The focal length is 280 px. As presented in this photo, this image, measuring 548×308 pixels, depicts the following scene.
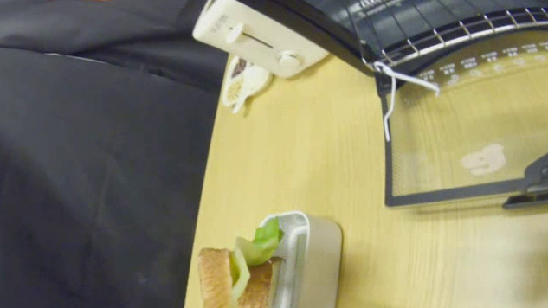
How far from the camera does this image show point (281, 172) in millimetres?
369

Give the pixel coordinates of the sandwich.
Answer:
(234, 304)

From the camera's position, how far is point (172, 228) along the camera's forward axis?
0.802 meters

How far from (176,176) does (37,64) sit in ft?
2.252

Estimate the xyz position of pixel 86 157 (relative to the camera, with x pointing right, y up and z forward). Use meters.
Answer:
(-0.547, 0.017, 0.713)

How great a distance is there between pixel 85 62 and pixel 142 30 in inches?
9.96

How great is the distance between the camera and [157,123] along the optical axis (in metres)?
0.844

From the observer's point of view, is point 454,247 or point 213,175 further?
point 213,175

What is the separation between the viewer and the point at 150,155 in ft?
2.675

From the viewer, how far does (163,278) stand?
0.752m

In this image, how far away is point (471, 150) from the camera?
0.178 metres

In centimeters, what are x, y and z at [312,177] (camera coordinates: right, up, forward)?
(4.4, -2.8, 31.7)

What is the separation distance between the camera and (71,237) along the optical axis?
640 mm

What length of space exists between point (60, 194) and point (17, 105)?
1.274 feet

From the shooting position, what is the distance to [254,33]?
1.009ft

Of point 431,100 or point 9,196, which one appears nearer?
point 431,100

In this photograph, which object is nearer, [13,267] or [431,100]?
[431,100]

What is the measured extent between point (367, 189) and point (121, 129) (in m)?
0.774
